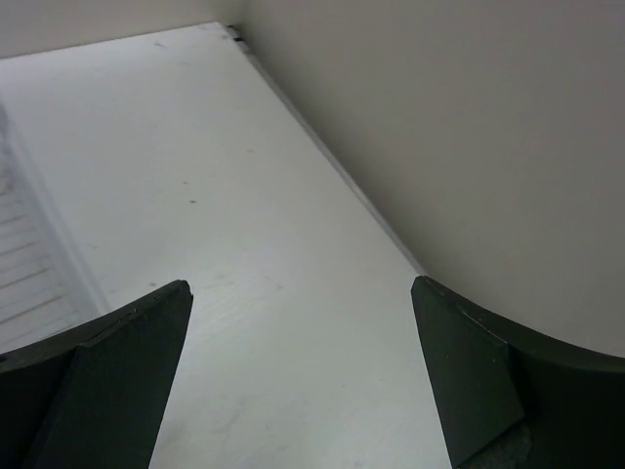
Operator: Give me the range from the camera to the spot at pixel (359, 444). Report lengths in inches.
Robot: 15.8 inches
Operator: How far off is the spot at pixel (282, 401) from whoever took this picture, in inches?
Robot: 15.3 inches
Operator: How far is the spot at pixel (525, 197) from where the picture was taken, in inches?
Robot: 16.7 inches
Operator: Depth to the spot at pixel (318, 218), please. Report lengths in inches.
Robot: 19.7 inches
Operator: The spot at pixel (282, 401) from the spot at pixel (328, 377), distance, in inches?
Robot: 2.2 inches
